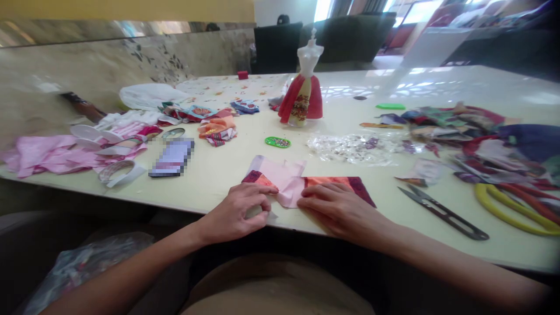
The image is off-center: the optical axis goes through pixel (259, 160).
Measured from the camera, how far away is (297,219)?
0.801 ft

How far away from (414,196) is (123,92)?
1076mm

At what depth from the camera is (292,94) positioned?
37.5 cm

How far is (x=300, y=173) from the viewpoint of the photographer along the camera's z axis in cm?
31.1

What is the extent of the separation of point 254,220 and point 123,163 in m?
0.421

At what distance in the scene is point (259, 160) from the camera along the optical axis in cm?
35.5

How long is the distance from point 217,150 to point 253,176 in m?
0.169

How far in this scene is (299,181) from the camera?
11.52 inches

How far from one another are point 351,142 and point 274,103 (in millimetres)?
361

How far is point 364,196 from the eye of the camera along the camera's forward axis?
10.31 inches

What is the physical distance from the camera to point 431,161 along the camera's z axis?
0.312 m

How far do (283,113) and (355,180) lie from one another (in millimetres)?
309

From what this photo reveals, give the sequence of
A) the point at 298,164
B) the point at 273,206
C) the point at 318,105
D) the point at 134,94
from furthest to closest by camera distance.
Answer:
1. the point at 134,94
2. the point at 318,105
3. the point at 298,164
4. the point at 273,206

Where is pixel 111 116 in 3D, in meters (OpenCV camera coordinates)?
(-0.626, -0.245, 0.576)

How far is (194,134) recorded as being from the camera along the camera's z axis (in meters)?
0.470

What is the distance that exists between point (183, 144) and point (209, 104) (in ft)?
1.272

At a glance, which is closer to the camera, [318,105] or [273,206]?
[273,206]

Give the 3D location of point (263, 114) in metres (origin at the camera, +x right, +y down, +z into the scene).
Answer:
(0.020, -0.243, 0.544)

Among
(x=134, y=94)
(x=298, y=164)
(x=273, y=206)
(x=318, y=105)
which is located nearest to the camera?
(x=273, y=206)

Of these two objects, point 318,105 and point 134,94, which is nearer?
point 318,105

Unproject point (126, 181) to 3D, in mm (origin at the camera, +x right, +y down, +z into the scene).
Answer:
(-327, 69, 336)

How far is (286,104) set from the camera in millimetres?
400
